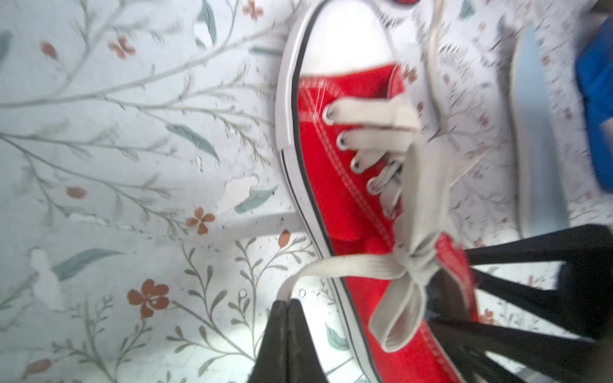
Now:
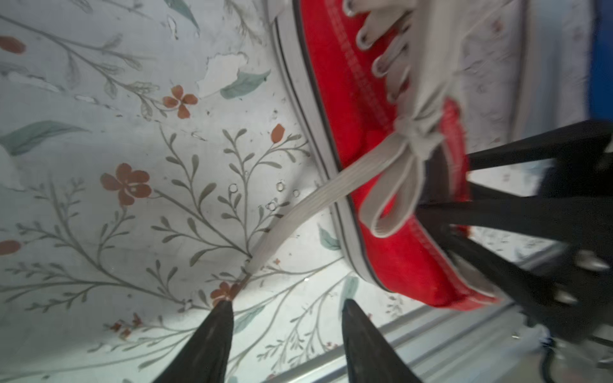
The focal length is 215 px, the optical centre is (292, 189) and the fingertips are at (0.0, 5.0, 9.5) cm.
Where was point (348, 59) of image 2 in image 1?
[344, 181]
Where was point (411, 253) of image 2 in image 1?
[424, 369]
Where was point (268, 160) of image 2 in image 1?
[275, 263]
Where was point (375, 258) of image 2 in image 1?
[385, 372]
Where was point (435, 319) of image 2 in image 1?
out of view
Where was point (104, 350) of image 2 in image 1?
out of view
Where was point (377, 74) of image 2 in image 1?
[372, 192]
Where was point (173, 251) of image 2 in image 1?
[184, 361]
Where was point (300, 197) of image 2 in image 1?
[306, 296]
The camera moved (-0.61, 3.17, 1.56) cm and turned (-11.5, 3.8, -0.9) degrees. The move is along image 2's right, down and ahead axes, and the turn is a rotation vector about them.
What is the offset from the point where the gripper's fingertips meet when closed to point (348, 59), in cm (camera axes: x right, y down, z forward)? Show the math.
Same point in image 1: (344, 181)
Lens distortion: small, but non-square pixels can throw off triangulation
Depth by eye ~ 11.0 cm
Right of the camera ~ 2.9 cm
Down from the camera ~ -6.3 cm
From the fingertips = (right, down, depth) - fingertips = (2.9, -6.3, 11.0) - (0.0, 5.0, 9.5) = (2.9, -11.3, 1.5) cm
Between the fingers? no
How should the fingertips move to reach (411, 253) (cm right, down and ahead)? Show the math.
Same point in image 1: (424, 369)
Lens distortion: small, but non-square pixels can throw off triangulation
Depth by eye ~ 10.8 cm
Right of the camera ~ 6.1 cm
Down from the camera ~ 3.0 cm
From the fingertips = (right, down, depth) - fingertips = (6.1, 3.0, 10.8) - (0.0, 5.0, 9.5) = (6.1, -2.0, 1.3) cm
Between the fingers? no
